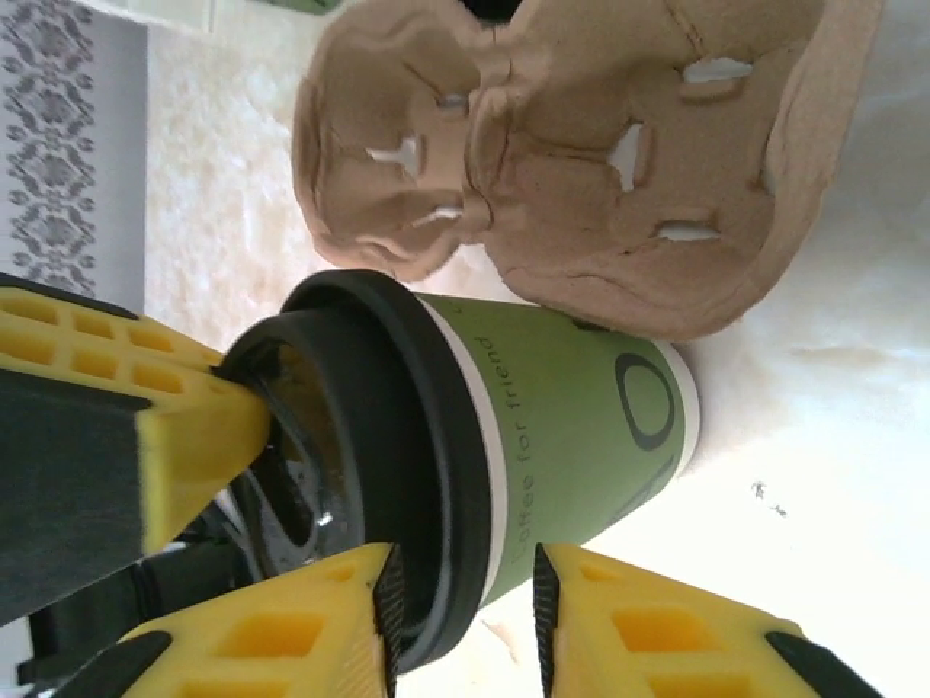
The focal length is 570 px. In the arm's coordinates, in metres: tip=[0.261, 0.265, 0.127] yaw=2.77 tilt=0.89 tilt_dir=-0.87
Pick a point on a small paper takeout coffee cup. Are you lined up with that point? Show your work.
Small paper takeout coffee cup: pixel (581, 438)
Going straight down, the gripper lands at: (748, 453)
Error right in the image ≈ -0.009 m
Error up in the image ≈ 0.015 m
Image right, in the arm's axes = (cos(yaw), sin(yaw)) = (cos(2.77), sin(2.77)) = (-0.932, 0.363)
Image up, in the arm's axes = (-sin(yaw), cos(yaw)) = (-0.363, -0.932)
Move = error right · image right + error up · image up = -0.009 · (-0.932, 0.363) + 0.015 · (-0.363, -0.932) = (0.003, -0.017) m
New position = tip + move = (0.261, 0.265) + (0.003, -0.017) = (0.264, 0.248) m
Length of the move = √(0.003² + (-0.017)²) = 0.017 m
Lined up (within 0.02 m)? 0.017 < 0.02, so yes
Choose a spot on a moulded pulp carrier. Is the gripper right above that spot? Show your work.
Moulded pulp carrier: pixel (611, 162)
Going straight down, the gripper lands at: (748, 453)
Error right in the image ≈ -0.047 m
Error up in the image ≈ 0.095 m
Image right, in the arm's axes = (cos(yaw), sin(yaw)) = (cos(2.77), sin(2.77)) = (-0.932, 0.363)
Image up, in the arm's axes = (-sin(yaw), cos(yaw)) = (-0.363, -0.932)
Move = error right · image right + error up · image up = -0.047 · (-0.932, 0.363) + 0.095 · (-0.363, -0.932) = (0.009, -0.106) m
New position = tip + move = (0.261, 0.265) + (0.009, -0.106) = (0.270, 0.159) m
Length of the move = √(0.009² + (-0.106)²) = 0.106 m
Lined up (within 0.02 m)? 0.106 ≥ 0.02, so no
